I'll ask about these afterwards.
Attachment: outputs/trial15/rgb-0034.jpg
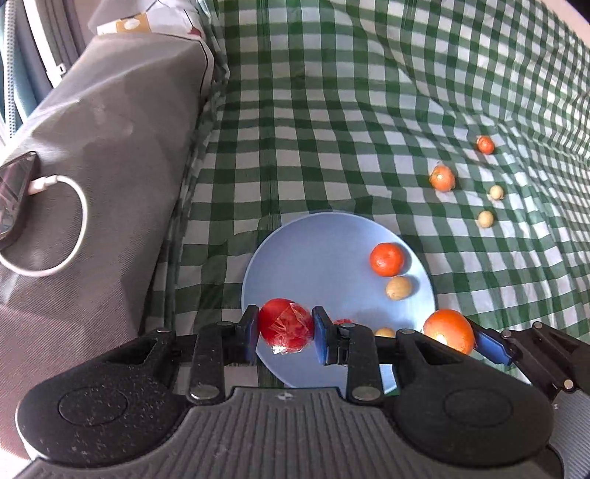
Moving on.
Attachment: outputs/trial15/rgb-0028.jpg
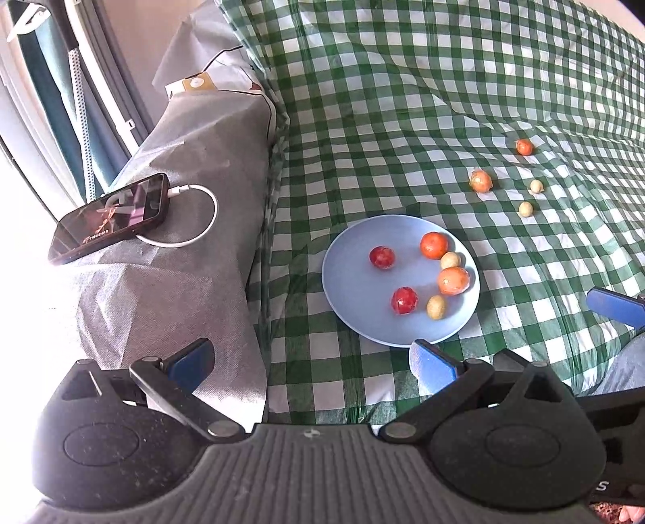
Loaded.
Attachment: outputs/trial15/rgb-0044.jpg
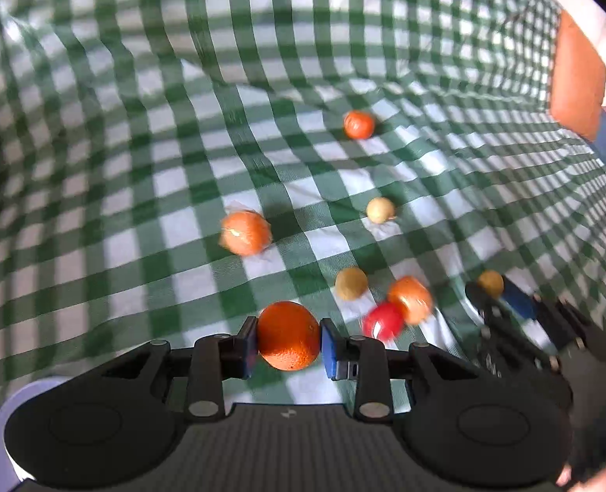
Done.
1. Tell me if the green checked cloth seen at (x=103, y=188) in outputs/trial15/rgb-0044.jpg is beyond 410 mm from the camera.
no
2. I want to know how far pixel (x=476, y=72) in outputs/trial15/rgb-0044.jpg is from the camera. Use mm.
From the lens, pixel (x=476, y=72) in outputs/trial15/rgb-0044.jpg is about 449 mm away.
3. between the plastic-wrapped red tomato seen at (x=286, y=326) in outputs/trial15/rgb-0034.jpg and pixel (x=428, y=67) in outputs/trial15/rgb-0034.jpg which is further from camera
Of the plastic-wrapped red tomato seen at (x=286, y=326) in outputs/trial15/rgb-0034.jpg and pixel (x=428, y=67) in outputs/trial15/rgb-0034.jpg, the one farther from the camera is pixel (x=428, y=67) in outputs/trial15/rgb-0034.jpg.
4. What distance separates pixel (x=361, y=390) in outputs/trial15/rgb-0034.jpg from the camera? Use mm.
Pixel (x=361, y=390) in outputs/trial15/rgb-0034.jpg is at a depth of 61 mm.
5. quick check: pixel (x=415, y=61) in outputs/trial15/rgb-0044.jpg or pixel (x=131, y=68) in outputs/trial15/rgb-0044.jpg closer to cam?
Of pixel (x=415, y=61) in outputs/trial15/rgb-0044.jpg and pixel (x=131, y=68) in outputs/trial15/rgb-0044.jpg, the one in front from the camera's view is pixel (x=131, y=68) in outputs/trial15/rgb-0044.jpg.
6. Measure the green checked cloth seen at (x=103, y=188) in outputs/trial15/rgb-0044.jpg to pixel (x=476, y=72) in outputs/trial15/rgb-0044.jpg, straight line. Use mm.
The direct distance between the green checked cloth seen at (x=103, y=188) in outputs/trial15/rgb-0044.jpg and pixel (x=476, y=72) in outputs/trial15/rgb-0044.jpg works out to 684 mm.
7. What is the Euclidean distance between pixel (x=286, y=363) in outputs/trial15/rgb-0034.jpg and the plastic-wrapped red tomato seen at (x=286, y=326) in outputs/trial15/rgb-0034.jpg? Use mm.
The estimated distance from the plastic-wrapped red tomato seen at (x=286, y=326) in outputs/trial15/rgb-0034.jpg to pixel (x=286, y=363) in outputs/trial15/rgb-0034.jpg is 114 mm.
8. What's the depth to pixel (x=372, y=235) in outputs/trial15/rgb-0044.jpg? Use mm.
The camera sees pixel (x=372, y=235) in outputs/trial15/rgb-0044.jpg at a depth of 268 mm.
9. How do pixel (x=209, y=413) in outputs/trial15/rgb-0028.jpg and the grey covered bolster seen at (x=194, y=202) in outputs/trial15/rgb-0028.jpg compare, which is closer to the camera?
Pixel (x=209, y=413) in outputs/trial15/rgb-0028.jpg and the grey covered bolster seen at (x=194, y=202) in outputs/trial15/rgb-0028.jpg differ in depth, and the closer of them is pixel (x=209, y=413) in outputs/trial15/rgb-0028.jpg.
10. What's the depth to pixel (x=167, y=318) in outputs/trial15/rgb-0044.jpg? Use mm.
The range from the camera to pixel (x=167, y=318) in outputs/trial15/rgb-0044.jpg is 203 mm.
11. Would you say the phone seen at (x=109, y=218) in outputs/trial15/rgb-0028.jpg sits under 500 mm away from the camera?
yes
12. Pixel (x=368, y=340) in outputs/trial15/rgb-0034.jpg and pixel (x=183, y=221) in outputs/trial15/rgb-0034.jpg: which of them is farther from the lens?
Of the two, pixel (x=368, y=340) in outputs/trial15/rgb-0034.jpg and pixel (x=183, y=221) in outputs/trial15/rgb-0034.jpg, the farther is pixel (x=183, y=221) in outputs/trial15/rgb-0034.jpg.
